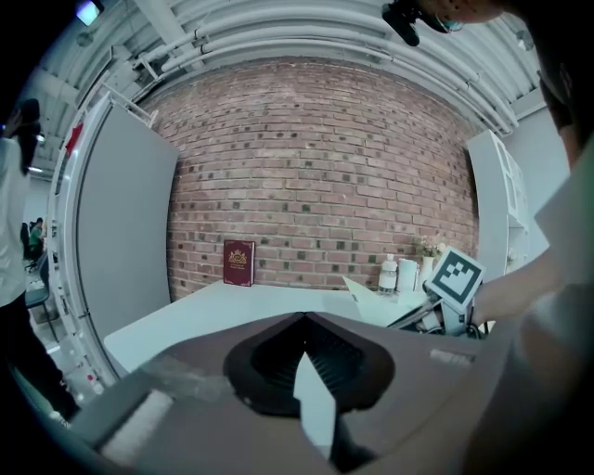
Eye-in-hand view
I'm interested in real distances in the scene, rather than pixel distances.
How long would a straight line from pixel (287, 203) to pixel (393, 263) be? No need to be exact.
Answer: ~585 mm
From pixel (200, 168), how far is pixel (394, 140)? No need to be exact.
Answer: ~1187 mm
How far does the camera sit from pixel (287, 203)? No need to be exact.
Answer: ~672 mm
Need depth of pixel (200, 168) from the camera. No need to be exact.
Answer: ~667 mm
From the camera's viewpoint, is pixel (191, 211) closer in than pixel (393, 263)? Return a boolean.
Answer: false
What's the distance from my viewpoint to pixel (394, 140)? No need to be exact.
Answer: ~652 mm
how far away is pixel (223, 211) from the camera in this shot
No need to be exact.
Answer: ~676 mm
